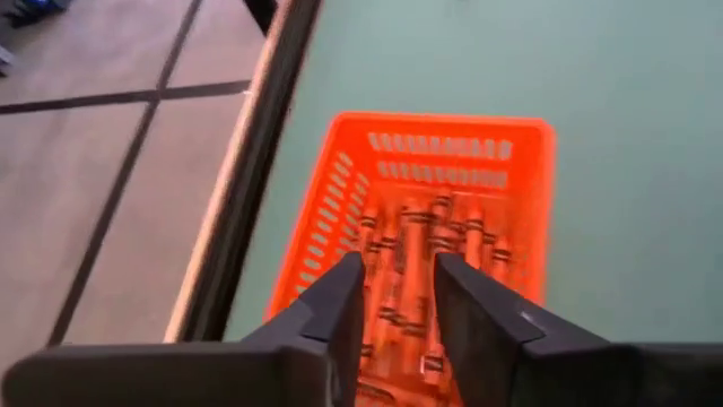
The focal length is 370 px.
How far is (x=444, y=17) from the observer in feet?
1.071

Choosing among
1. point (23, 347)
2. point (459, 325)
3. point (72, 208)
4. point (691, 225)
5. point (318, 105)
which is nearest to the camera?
point (459, 325)

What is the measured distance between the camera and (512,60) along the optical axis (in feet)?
0.944

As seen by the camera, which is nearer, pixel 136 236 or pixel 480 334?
pixel 480 334

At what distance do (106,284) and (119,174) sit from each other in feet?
1.408

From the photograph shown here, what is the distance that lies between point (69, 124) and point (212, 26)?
764 millimetres

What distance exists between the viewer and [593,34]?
0.276 m

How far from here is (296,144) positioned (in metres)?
0.312

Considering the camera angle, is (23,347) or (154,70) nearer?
(23,347)

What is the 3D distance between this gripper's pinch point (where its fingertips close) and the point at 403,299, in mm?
111

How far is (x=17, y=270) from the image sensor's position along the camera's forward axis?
49.07 inches

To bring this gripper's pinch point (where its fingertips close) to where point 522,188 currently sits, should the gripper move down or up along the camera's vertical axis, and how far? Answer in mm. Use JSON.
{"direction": "up", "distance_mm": 29}

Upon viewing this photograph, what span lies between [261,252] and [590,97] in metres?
0.261

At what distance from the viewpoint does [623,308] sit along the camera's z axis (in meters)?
0.194

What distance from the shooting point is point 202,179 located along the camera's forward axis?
3.881ft

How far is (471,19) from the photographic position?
31.7cm

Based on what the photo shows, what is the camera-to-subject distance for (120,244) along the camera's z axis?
1.162 meters

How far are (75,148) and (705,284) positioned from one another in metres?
1.910

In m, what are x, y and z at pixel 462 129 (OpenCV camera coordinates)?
(0.054, -0.042, 0.201)

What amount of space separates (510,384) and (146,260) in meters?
1.251

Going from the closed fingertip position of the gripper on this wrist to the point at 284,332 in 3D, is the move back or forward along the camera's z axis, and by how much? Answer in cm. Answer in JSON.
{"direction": "back", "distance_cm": 4.8}

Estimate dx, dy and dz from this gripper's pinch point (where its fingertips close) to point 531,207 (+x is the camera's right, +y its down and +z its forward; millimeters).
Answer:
(77, -18, 81)

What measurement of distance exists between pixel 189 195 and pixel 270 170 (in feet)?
3.237

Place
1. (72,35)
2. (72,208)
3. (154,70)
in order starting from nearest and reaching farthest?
(72,208), (154,70), (72,35)

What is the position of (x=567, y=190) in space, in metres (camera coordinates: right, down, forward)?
(0.128, -0.010, 0.230)

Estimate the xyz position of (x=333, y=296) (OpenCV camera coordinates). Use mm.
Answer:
(-6, 19, 76)

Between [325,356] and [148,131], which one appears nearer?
[325,356]
